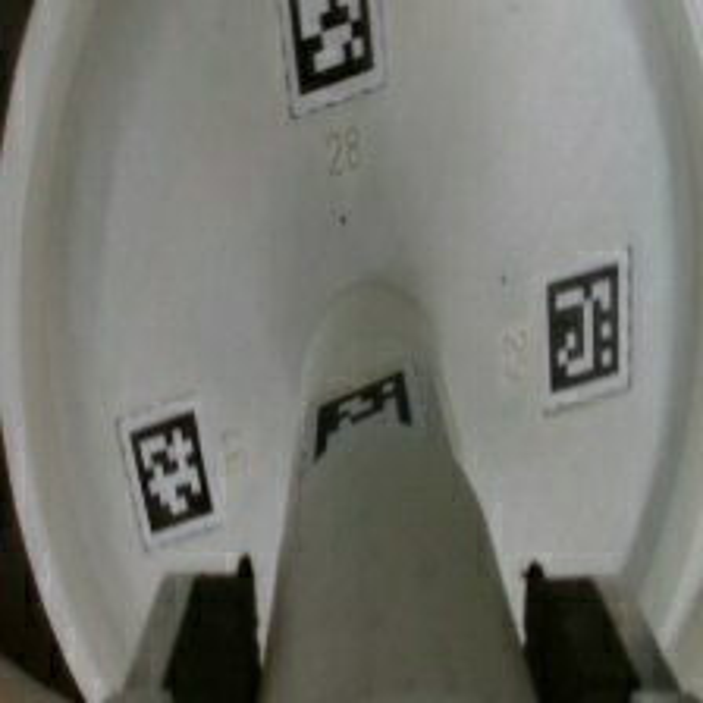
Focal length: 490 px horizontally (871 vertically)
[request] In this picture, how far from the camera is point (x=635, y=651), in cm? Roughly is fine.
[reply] 7 centimeters.
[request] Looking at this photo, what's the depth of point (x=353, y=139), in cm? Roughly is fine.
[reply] 14 centimeters.
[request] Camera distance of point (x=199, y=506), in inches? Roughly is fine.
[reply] 6 inches.
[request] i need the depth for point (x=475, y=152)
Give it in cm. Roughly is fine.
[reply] 14 centimeters.
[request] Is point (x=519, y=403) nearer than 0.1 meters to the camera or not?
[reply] No.
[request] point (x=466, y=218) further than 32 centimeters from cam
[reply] No.
